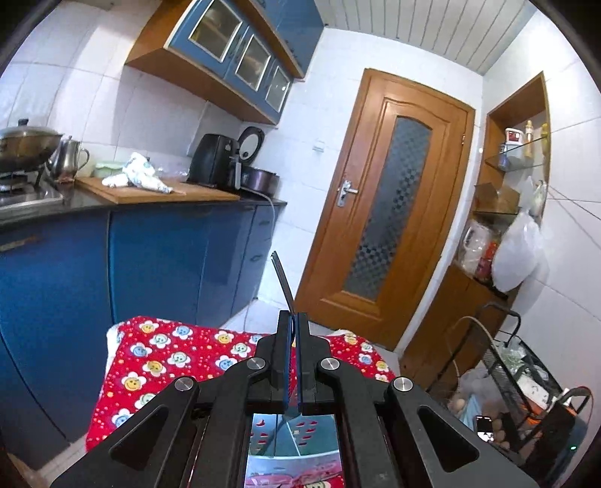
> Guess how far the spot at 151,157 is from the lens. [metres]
0.937 m
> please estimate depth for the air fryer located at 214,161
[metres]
1.026 m
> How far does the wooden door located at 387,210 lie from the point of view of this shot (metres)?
1.393 m
